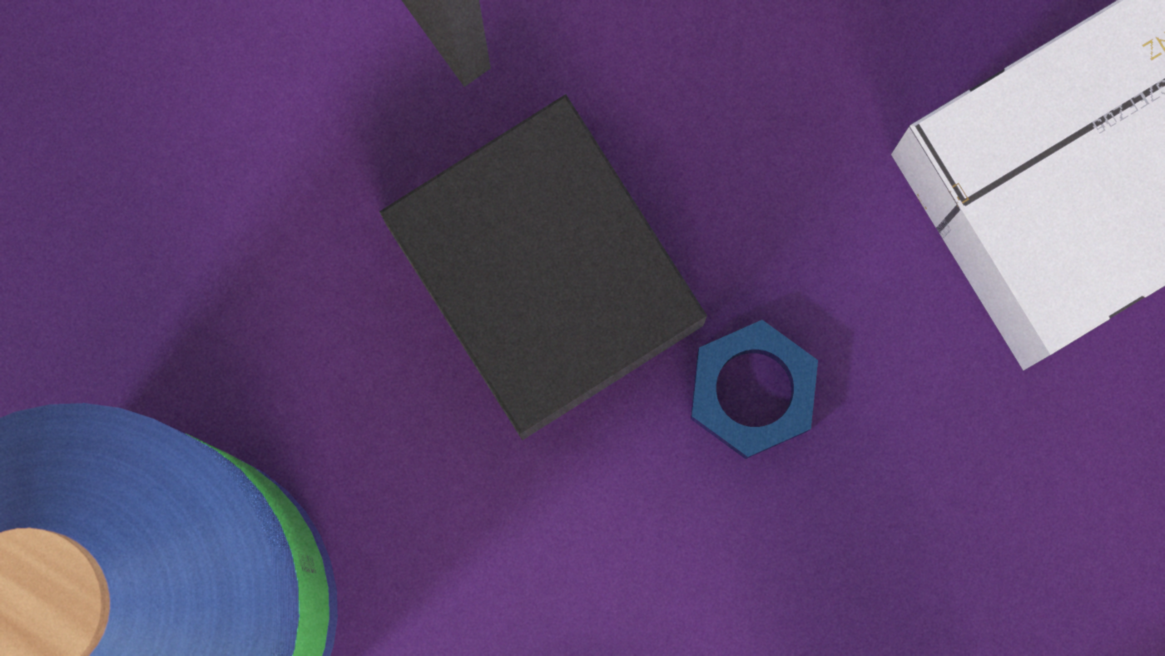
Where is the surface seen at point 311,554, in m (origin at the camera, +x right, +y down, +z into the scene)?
(-0.068, 0.057, 1.082)

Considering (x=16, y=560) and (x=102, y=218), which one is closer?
(x=16, y=560)

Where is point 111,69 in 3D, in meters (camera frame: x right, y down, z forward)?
(-0.129, -0.071, 1.171)

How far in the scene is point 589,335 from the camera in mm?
1124

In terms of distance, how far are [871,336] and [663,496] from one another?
7.1 cm

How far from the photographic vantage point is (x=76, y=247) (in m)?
1.167

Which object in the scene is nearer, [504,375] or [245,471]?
[245,471]

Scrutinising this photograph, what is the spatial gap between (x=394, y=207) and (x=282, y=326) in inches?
2.35

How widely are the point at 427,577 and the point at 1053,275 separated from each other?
0.633 ft

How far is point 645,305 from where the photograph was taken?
44.28 inches

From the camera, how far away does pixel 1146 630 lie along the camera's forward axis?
3.806 ft

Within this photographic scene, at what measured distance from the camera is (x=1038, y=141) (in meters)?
1.099

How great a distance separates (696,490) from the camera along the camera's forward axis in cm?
116.3

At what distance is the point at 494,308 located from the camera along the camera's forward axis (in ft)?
3.690

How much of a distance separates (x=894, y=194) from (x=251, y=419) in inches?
7.30

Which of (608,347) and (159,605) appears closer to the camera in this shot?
(159,605)

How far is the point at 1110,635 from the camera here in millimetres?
1160

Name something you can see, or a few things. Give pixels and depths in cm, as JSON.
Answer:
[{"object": "nut", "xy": [778, 351], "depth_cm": 114.8}]
